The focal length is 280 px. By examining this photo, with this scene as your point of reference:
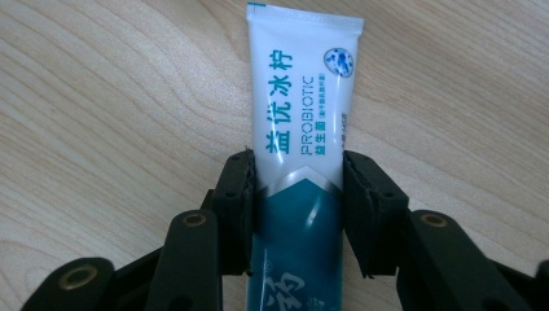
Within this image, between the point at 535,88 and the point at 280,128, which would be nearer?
the point at 280,128

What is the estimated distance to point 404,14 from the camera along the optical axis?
117mm

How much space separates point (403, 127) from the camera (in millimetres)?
114

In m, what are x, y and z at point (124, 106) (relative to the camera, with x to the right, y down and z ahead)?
(-0.062, -0.020, 0.116)

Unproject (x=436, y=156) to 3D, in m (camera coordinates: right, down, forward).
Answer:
(0.066, 0.000, 0.113)

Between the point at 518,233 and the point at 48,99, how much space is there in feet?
0.651

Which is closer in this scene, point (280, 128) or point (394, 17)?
point (280, 128)

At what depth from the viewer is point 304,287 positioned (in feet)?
0.259

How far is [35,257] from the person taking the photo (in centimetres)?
11.2

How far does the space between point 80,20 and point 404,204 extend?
0.145 meters

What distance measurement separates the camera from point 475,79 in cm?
11.4

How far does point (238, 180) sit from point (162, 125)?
58 millimetres

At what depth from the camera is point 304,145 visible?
0.281ft

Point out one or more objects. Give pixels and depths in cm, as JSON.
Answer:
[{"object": "toothpaste tube", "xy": [304, 97], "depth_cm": 8.7}]

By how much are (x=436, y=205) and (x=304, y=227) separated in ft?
0.209

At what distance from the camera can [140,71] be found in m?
0.117

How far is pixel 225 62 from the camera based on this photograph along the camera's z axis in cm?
11.7
